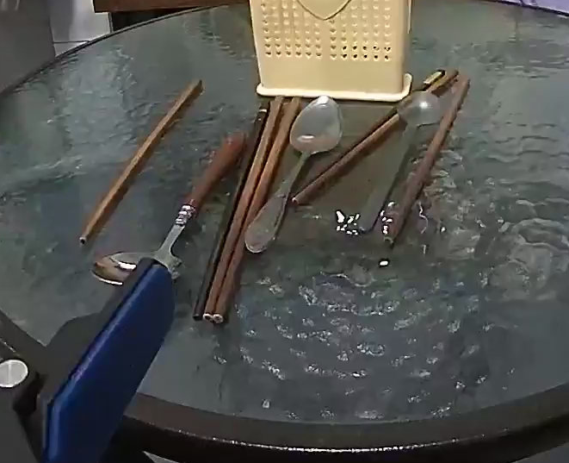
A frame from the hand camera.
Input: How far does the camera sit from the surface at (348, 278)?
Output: 26.4 centimetres.
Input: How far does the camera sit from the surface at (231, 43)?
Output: 60.3 centimetres.
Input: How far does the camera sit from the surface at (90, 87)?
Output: 51.8 centimetres.
